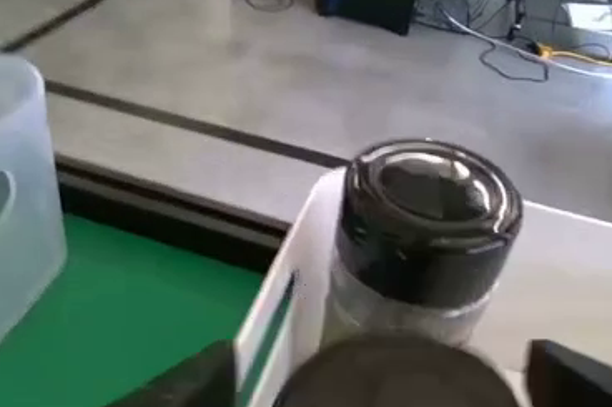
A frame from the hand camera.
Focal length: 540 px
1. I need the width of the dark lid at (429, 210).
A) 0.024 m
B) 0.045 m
B
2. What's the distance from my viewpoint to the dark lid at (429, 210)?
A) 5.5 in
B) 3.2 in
A
